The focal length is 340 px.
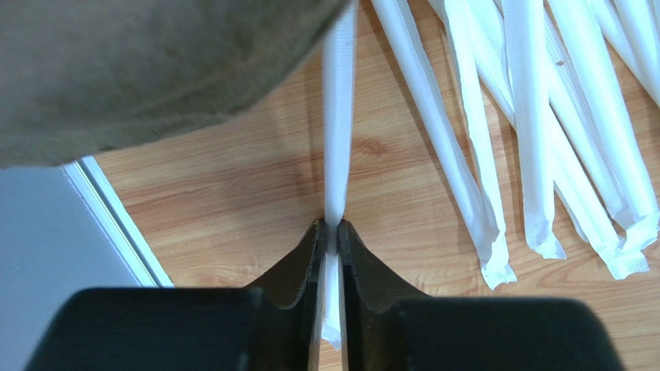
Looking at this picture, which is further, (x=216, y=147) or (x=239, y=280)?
(x=239, y=280)

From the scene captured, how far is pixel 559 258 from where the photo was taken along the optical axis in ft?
0.517

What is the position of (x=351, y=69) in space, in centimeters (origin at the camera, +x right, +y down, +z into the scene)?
(0.6, -4.3, 12.1)

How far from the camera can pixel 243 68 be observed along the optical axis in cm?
11.9

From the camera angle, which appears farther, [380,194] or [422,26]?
[380,194]

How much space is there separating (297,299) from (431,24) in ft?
0.333

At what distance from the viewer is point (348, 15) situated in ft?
0.369

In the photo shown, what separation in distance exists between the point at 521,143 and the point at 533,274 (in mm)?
73

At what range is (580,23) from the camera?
0.364 feet

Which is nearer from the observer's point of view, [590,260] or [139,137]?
[139,137]

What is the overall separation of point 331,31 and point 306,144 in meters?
0.043

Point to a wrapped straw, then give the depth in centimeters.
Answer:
(340, 154), 13.5 centimeters

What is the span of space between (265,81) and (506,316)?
114 millimetres

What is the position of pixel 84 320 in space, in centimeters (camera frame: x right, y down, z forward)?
(-2.4, 1.3, 3.2)

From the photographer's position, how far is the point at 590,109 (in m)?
0.124

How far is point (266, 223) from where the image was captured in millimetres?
152

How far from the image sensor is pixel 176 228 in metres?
0.153

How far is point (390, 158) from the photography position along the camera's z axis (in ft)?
0.450
